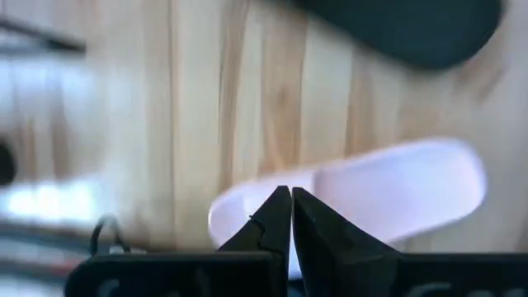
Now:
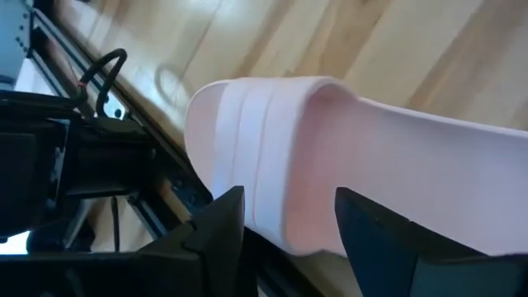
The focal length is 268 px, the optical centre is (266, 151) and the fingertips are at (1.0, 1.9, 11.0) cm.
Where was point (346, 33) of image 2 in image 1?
[285, 125]
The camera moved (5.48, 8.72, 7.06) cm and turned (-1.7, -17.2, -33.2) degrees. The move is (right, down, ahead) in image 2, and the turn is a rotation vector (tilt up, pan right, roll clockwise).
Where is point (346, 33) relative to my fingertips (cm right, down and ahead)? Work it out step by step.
Match in image 1: (285, 125)
Lens distortion: small
With the camera's turn undone = (285, 125) rotated by (1.7, 17.2, 33.2) degrees = (381, 155)
Shift in y = 155 - 33 = 122 px
Pixels from centre = 155 - 151 = 4 px
Depth = (focal length × move down - pixels from centre × move ahead) / shift = (268 × 8.72 - 4 × 7.06) / 122 = (2336.96 - 28.24) / 122 = 2308.72 / 122 = 18.9 cm
Right of the camera = (x - centre x) × depth / focal length = (346 - 266) × 18.9 / 268 = 5.6 cm
Down from the camera = (y - centre y) × depth / focal length = (33 - 151) × 18.9 / 268 = -8.3 cm
Offset = (right, down, depth) - fingertips = (5.6, -8.3, 18.9) - (1.0, 1.9, 11.0) = (4.6, -10.2, 7.9) cm
Between the fingers? no
